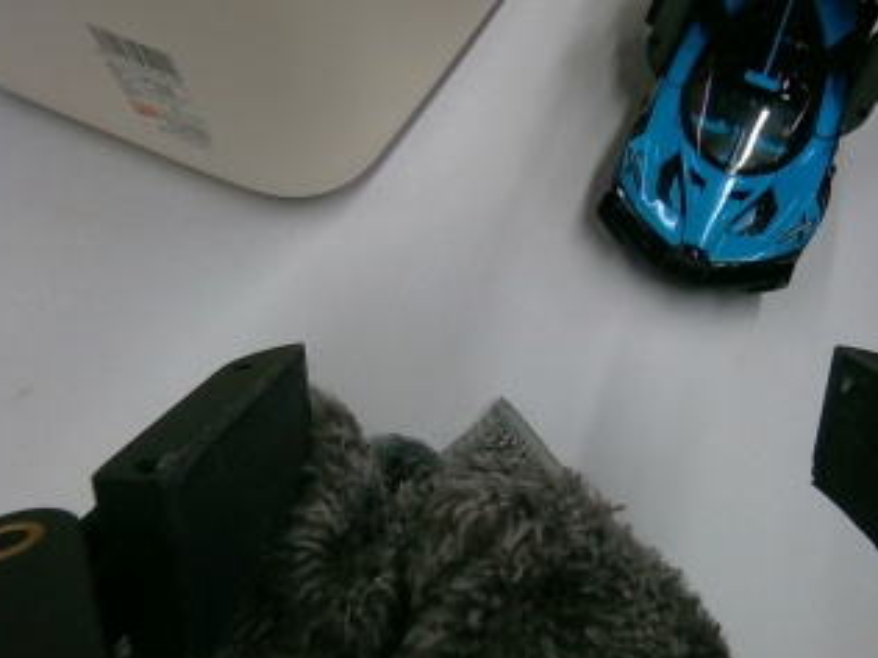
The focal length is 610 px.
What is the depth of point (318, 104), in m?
0.169
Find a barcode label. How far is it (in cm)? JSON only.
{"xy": [120, 48], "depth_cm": 16.3}
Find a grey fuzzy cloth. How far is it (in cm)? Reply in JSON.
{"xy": [457, 559], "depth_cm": 9.0}
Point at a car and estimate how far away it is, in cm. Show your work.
Location: (712, 201)
Edges: (642, 104), (835, 154)
Size in the image = √((835 − 642)² + (154 − 104)²) = 199 px
True size ≈ 6.7 cm
Distance from the camera = focal length × true size ÷ size in the image = 610 × 6.7 ÷ 199 = 20.5 cm
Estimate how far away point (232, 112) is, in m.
0.170
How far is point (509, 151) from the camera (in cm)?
23.2
